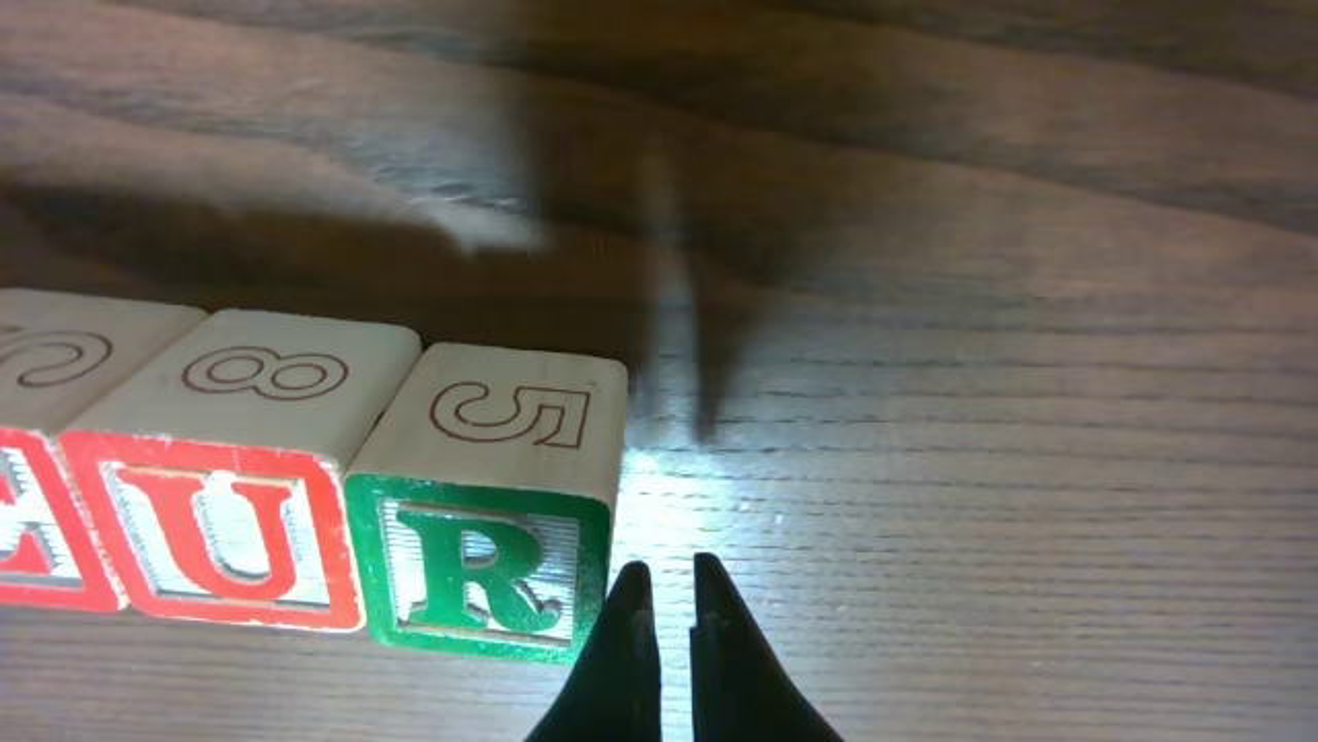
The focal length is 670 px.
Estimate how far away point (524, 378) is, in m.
0.092
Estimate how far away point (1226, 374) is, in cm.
9.9
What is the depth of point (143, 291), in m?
0.095
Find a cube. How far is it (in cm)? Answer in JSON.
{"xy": [482, 477], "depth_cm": 7.5}
